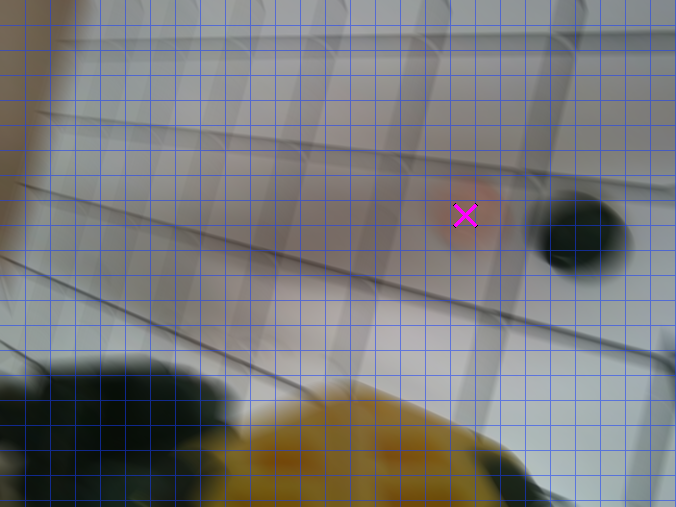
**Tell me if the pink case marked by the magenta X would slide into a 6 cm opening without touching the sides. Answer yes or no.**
yes

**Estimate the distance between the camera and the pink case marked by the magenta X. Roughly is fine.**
approx. 29 cm

